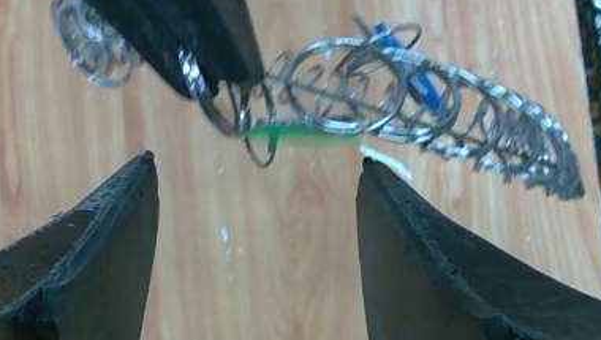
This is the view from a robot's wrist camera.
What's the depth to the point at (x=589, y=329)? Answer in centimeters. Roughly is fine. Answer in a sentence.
The z-distance from the camera to the point at (x=589, y=329) is 7 centimeters.
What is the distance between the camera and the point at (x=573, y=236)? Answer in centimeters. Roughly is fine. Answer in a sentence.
The estimated depth of the point at (x=573, y=236) from the camera is 38 centimeters.
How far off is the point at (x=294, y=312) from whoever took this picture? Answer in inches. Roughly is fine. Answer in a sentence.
The point at (x=294, y=312) sits 16 inches from the camera.
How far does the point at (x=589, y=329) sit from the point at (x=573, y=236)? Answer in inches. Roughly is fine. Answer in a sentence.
The direct distance between the point at (x=573, y=236) and the point at (x=589, y=329) works out to 13 inches.
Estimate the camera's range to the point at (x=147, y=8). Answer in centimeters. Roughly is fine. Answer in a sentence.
In camera coordinates, the point at (x=147, y=8) has a depth of 10 centimeters.
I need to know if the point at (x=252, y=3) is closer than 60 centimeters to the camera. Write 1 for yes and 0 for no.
1
